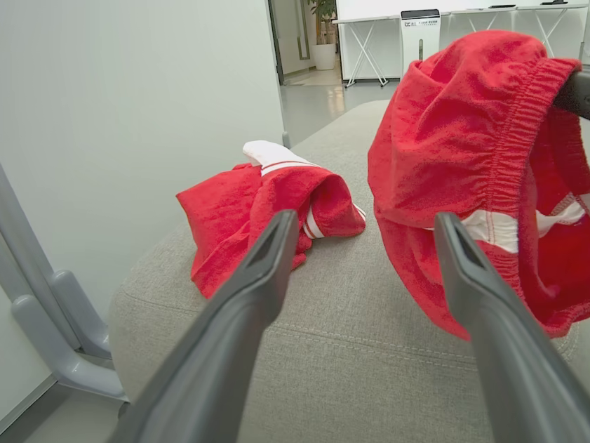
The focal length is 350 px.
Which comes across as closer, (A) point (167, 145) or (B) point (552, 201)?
(B) point (552, 201)

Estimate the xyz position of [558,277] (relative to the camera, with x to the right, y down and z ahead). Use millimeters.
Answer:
(172, 38, 200)

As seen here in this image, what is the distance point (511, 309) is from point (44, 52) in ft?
2.561

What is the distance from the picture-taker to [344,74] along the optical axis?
3920mm

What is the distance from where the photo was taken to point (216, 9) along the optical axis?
97.4 centimetres

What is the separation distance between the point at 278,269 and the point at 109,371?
2.328 feet

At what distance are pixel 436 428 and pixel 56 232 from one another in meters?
0.681

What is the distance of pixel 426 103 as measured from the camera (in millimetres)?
193

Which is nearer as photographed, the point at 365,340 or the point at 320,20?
the point at 365,340

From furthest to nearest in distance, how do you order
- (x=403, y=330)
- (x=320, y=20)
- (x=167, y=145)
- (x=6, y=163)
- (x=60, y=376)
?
(x=320, y=20) → (x=167, y=145) → (x=60, y=376) → (x=6, y=163) → (x=403, y=330)

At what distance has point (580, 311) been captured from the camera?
17.7 centimetres

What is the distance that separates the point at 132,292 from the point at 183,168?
54.0cm

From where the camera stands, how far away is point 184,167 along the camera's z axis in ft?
3.062

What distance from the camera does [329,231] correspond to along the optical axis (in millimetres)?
377

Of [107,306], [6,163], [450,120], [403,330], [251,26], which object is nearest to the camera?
[450,120]

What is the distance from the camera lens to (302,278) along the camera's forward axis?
14.50 inches

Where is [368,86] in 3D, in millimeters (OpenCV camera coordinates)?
(838, -1536, 3769)

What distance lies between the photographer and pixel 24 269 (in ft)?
2.070

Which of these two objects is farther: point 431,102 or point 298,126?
point 298,126

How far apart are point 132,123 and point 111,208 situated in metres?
0.187

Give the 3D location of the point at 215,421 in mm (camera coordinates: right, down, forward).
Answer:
(-13, 34, 62)

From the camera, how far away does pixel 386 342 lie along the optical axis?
0.302 metres

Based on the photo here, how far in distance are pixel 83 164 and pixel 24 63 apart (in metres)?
0.186
